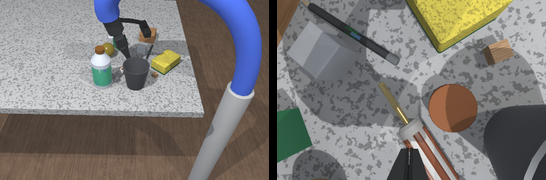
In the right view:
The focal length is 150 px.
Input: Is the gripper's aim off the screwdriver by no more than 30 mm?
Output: yep
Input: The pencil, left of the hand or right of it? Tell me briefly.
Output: My answer: left.
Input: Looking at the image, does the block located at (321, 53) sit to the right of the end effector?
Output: nope
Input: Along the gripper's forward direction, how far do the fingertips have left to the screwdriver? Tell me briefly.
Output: About 17 mm, forward only.
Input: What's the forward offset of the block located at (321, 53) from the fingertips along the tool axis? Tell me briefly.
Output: 41 mm or so.
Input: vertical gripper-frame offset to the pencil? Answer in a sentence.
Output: Go 81 mm up.
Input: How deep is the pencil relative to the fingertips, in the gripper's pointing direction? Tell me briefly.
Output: 74 mm ahead.
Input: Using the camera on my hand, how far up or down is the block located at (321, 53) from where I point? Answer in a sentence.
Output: It's 66 mm up.
